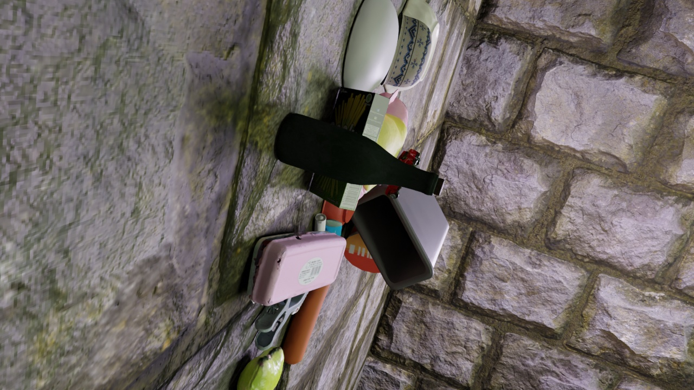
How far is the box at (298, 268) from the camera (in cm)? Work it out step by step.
Endpoints: (254, 278), (345, 246)
Physical size ≈ 12.3 cm
Size in the image = √((345 - 254)² + (278 - 246)²) = 96 px
Focal length ≈ 500 px
Distance from the camera = focal length × physical size / size in the image = 500 × 12.3 / 96 = 64.1 cm
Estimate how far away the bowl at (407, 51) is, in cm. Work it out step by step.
Endpoints: (419, 20), (400, 88)
Physical size ≈ 11.2 cm
Size in the image = √((419 - 400)² + (88 - 20)²) = 71 px
Distance from the camera = focal length × physical size / size in the image = 500 × 11.2 / 71 = 78.9 cm
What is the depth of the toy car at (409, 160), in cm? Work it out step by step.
Endpoints: (416, 150), (385, 194)
Physical size ≈ 8.9 cm
Size in the image = √((416 - 385)² + (194 - 150)²) = 54 px
Distance from the camera = focal length × physical size / size in the image = 500 × 8.9 / 54 = 82.4 cm
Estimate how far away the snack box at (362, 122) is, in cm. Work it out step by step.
Endpoints: (364, 91), (331, 203)
Physical size ≈ 15.3 cm
Size in the image = √((364 - 331)² + (203 - 91)²) = 117 px
Distance from the camera = focal length × physical size / size in the image = 500 × 15.3 / 117 = 65.4 cm
